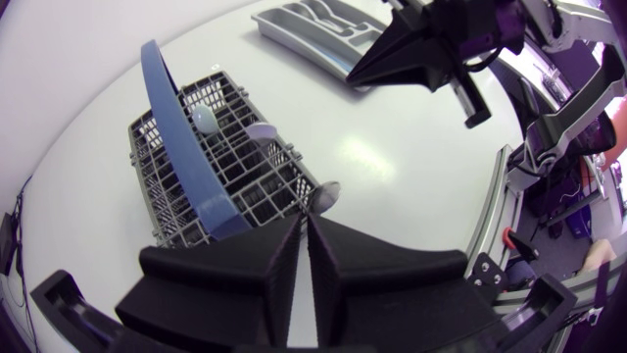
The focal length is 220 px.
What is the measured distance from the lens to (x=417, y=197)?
315 mm

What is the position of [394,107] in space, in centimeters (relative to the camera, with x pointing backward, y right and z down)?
(-40.4, 17.7, -10.4)

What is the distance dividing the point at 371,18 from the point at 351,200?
0.522 meters

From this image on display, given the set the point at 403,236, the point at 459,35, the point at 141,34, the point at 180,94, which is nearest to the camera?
the point at 459,35

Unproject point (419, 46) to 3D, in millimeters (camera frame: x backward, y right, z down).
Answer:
(-143, 92, -90)

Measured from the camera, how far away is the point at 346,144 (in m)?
0.355

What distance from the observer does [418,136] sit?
37.3 cm

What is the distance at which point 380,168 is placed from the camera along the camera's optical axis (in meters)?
0.338

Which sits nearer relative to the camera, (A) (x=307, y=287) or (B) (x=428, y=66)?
(B) (x=428, y=66)

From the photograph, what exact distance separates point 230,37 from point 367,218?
543 millimetres

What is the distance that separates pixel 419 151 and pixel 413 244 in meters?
0.165

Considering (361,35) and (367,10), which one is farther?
(367,10)

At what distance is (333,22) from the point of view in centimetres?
54.4

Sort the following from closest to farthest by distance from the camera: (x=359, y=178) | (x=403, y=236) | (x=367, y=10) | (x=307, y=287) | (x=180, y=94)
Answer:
(x=180, y=94)
(x=307, y=287)
(x=403, y=236)
(x=359, y=178)
(x=367, y=10)

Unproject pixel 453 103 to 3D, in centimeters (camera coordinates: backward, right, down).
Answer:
(-43.0, 35.3, -13.4)

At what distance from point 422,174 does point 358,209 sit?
0.135 m

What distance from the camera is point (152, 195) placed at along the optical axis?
0.583ft

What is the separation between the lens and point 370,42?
49.8 cm

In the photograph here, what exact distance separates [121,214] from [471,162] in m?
0.653

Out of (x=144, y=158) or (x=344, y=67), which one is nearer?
(x=144, y=158)

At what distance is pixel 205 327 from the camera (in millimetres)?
29

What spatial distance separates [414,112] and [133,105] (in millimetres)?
614

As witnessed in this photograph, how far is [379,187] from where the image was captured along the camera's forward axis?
321 millimetres
